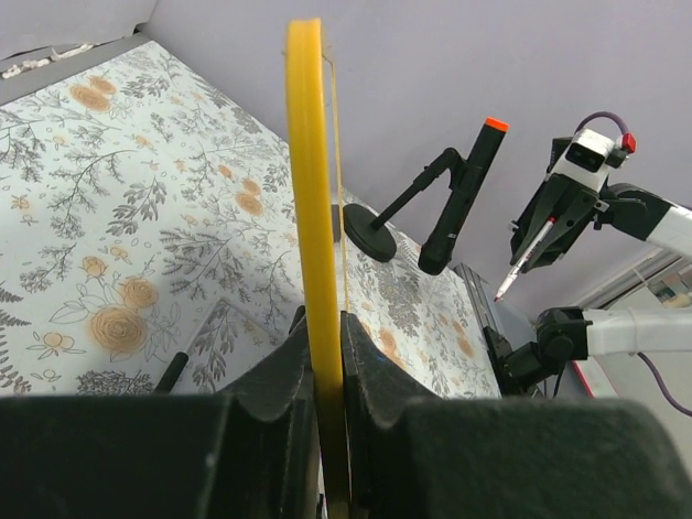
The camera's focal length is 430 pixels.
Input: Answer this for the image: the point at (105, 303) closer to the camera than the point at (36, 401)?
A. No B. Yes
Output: A. No
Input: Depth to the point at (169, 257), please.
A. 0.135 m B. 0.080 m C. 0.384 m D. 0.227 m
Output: C. 0.384 m
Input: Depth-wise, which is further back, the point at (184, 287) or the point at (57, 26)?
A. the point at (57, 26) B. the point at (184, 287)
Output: A. the point at (57, 26)
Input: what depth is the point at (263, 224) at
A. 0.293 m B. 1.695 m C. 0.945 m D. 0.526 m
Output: D. 0.526 m
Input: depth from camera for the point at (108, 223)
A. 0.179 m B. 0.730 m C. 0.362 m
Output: C. 0.362 m
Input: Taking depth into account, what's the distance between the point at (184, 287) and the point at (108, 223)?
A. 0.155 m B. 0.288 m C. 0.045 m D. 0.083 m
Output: D. 0.083 m
